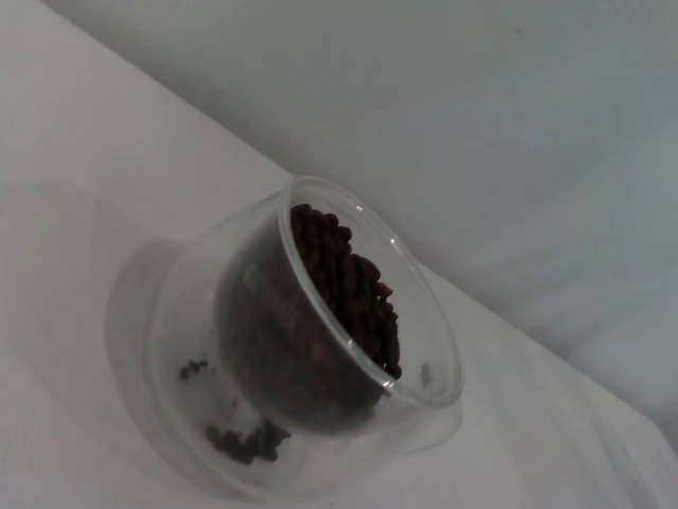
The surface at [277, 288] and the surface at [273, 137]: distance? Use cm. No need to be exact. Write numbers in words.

twenty-three centimetres

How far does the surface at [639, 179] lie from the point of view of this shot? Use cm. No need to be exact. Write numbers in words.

fifty centimetres

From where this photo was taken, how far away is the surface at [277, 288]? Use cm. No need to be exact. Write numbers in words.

nineteen centimetres

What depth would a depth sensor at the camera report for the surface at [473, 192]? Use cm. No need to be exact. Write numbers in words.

forty-eight centimetres

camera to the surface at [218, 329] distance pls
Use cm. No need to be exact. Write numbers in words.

twenty centimetres

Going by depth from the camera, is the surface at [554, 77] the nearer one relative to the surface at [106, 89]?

no

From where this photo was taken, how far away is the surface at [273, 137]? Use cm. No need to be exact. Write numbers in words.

forty centimetres

